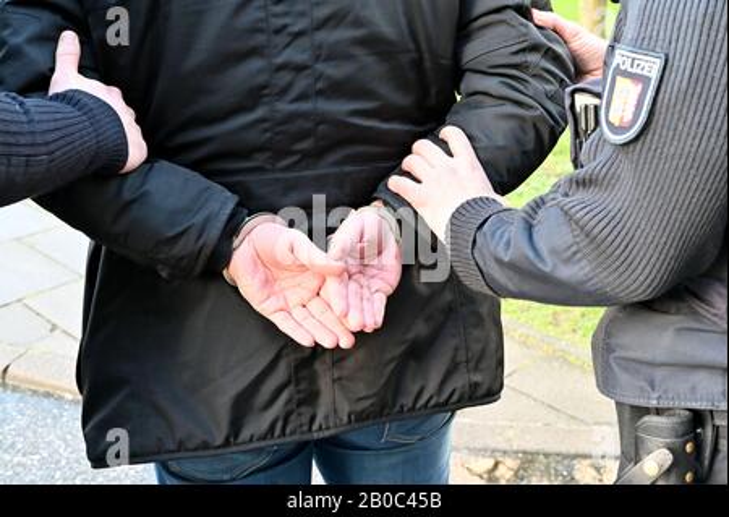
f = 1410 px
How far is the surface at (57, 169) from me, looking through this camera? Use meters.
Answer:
1.74 metres.
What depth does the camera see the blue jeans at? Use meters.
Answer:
2.11 metres.
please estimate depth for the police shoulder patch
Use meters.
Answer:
1.53 metres.
